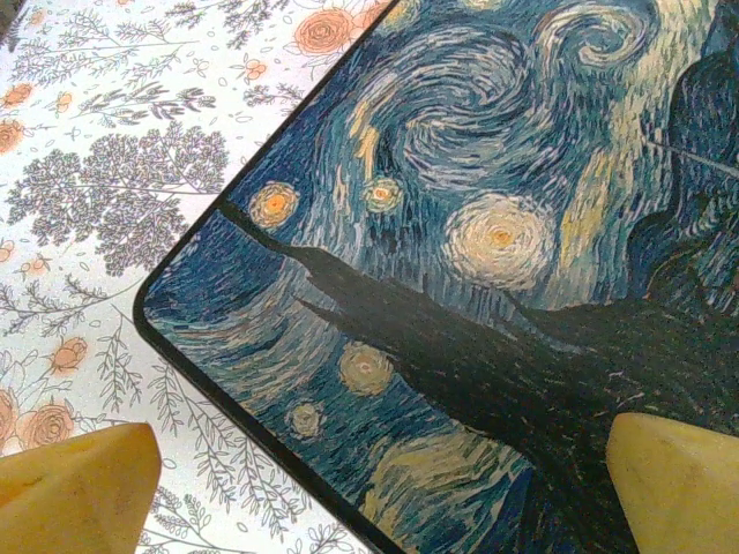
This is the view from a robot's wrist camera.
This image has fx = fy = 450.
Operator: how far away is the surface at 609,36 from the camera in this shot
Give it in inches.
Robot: It's 5.9 inches away.
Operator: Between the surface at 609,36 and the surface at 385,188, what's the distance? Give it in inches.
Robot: About 3.6 inches.
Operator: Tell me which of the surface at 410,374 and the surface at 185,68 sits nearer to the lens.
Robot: The surface at 410,374 sits closer.
